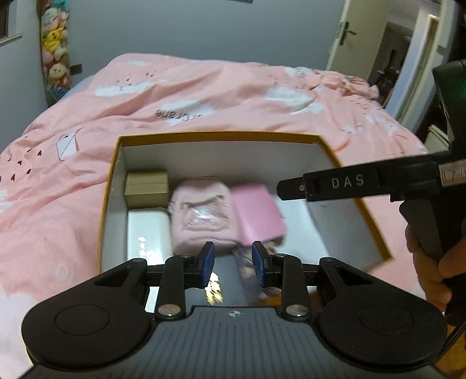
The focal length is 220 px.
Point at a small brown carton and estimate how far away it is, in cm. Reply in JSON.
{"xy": [147, 187], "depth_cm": 27.4}
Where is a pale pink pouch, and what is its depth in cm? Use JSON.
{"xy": [201, 216], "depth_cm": 28.7}
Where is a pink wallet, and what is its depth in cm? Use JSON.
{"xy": [259, 213], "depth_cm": 32.3}
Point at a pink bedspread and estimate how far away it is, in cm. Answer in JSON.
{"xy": [204, 96], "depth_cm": 52.5}
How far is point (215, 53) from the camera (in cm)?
159.0
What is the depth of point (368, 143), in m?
0.561
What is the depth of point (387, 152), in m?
0.565
